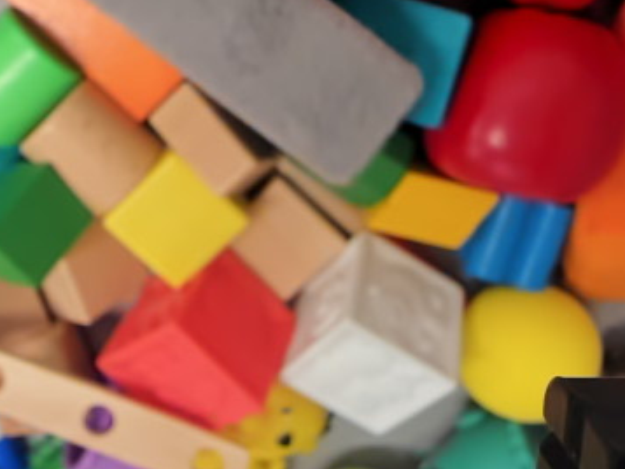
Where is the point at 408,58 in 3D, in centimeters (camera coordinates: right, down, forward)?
(3.7, -6.7, 33.8)

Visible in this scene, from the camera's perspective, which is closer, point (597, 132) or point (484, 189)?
point (597, 132)

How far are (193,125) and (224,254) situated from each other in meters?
0.067

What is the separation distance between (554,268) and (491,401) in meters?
0.070

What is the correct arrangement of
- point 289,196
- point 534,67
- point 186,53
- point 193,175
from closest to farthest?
point 186,53, point 534,67, point 193,175, point 289,196

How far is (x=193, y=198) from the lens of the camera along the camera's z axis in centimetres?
35.9

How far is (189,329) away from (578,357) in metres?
0.168

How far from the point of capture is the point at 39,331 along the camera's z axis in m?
0.397

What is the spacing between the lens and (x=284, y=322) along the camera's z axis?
0.398 metres

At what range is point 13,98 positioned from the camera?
0.344 m

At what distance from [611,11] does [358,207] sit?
134 mm

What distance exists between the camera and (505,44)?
333 millimetres

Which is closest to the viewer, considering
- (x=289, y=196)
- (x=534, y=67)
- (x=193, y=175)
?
(x=534, y=67)

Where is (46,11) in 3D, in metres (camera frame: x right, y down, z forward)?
(-0.108, -0.090, 0.347)

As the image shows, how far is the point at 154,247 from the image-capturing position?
0.367 meters

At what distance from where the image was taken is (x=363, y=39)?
305 mm

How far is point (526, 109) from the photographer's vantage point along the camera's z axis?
0.330 meters

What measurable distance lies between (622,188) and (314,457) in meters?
0.199

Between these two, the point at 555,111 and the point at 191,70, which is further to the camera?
the point at 555,111

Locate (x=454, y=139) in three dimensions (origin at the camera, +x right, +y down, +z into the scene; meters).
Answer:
(0.054, -0.037, 0.344)

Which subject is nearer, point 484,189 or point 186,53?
point 186,53

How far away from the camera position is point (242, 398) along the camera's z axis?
1.203 ft

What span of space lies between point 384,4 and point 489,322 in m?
0.148
